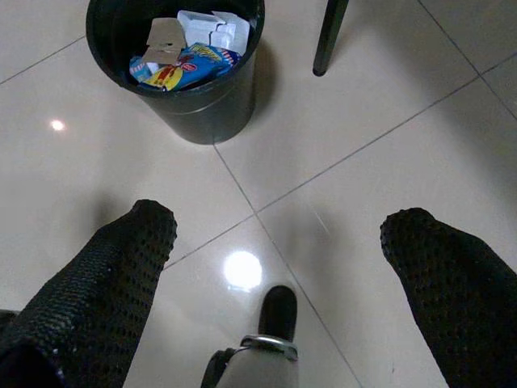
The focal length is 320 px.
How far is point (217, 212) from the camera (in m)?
0.671
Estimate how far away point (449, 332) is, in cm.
7.1
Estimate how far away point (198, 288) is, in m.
0.647
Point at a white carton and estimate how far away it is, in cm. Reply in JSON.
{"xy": [212, 27], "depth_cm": 55.4}
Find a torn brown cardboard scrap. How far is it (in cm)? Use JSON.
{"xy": [163, 36], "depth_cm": 55.0}
